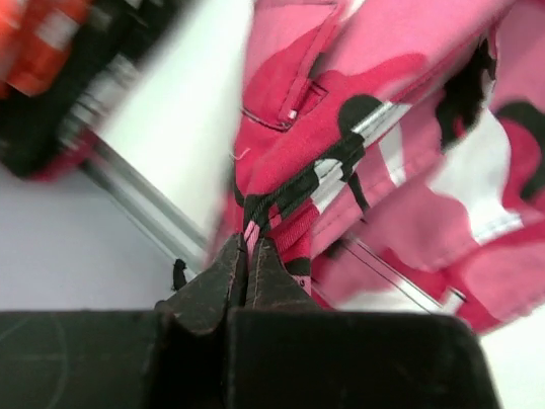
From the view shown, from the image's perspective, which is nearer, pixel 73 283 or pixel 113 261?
pixel 73 283

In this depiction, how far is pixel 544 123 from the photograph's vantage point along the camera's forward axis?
0.729ft

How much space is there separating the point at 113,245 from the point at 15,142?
10.2 centimetres

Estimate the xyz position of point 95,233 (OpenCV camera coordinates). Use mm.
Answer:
(-139, 23, 310)

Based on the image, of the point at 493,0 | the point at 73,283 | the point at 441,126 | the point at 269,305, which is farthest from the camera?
the point at 73,283

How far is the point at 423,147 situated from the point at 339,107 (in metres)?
0.101

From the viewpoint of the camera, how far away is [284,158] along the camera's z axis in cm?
13.8

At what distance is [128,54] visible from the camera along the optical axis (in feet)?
0.919

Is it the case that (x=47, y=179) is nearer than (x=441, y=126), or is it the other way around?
(x=441, y=126)

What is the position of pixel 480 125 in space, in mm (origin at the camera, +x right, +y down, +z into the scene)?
(121, -46, 231)

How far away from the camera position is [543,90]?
0.220 metres

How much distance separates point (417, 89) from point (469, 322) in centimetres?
16.4

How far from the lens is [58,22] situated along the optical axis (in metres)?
0.246

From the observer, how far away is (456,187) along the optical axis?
0.240 meters

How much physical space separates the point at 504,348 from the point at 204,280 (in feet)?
0.775

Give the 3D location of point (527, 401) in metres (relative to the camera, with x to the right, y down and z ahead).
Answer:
(0.162, 0.125, 0.252)

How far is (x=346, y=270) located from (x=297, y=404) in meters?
0.238

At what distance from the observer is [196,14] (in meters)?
0.286

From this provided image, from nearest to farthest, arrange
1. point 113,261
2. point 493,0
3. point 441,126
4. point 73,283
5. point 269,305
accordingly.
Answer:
point 269,305
point 493,0
point 441,126
point 73,283
point 113,261

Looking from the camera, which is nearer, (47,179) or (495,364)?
(495,364)

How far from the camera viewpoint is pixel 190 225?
315 millimetres

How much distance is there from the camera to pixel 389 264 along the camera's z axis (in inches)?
10.06

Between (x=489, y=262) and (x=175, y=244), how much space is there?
0.769 ft
